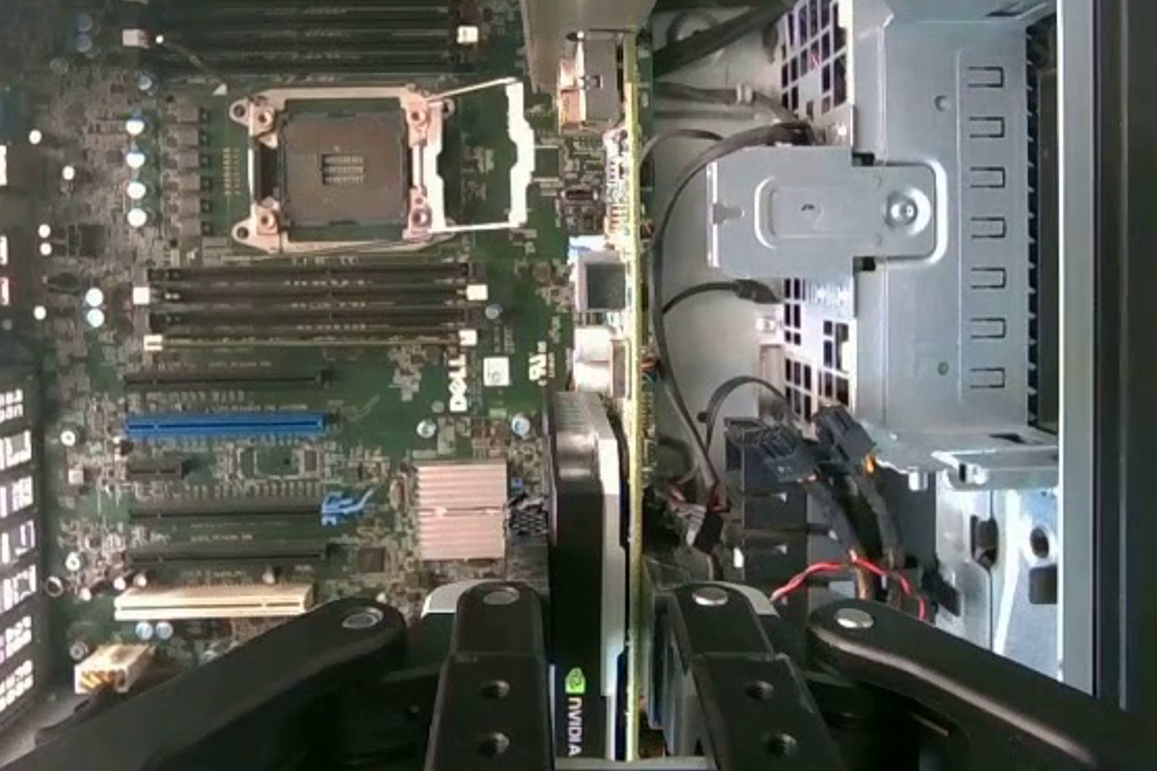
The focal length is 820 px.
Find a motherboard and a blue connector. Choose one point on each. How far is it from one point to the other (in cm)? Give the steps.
Motherboard: pixel (317, 217), depth ≈ 37.6 cm
Blue connector: pixel (174, 424), depth ≈ 37.1 cm
Gap across the image ≈ 11.4 cm
Depth gap = 37.6 − 37.1 = 0.5 cm
Total distance = √(gap across the image² + depth gap²) = √(11.4² + 0.5²) = 11.4 cm
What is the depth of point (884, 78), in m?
0.304
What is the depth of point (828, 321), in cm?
33.5
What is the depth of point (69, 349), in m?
0.376
